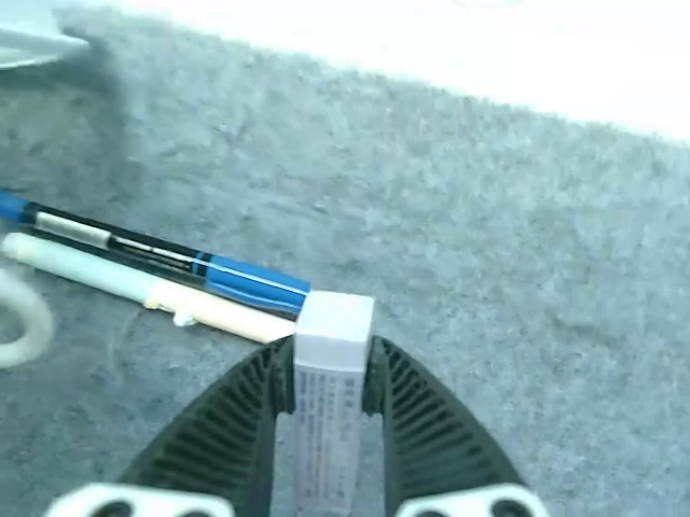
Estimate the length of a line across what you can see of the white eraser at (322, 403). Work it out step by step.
Real size ~ 1.6 cm
Endpoints: (296, 401), (361, 408)
Apparent size = sqrt((361 - 296)**2 + (408 - 401)**2) = 65 px
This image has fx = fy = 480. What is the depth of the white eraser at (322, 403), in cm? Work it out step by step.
Depth = focal length * real size / apparent size = 480 * 1.6 / 65 = 11.8 cm
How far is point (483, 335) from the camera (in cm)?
20.1
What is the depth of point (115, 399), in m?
0.207
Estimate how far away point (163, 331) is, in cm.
20.3
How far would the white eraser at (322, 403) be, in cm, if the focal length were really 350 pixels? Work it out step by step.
Depth = focal length * real size / apparent size = 350 * 1.6 / 65 = 8.6 cm
